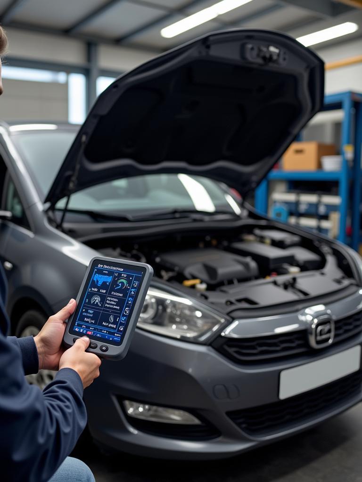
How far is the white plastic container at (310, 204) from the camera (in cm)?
570.3
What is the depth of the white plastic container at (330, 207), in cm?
548.0
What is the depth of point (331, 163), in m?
5.453
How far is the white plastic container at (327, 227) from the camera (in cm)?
551.2
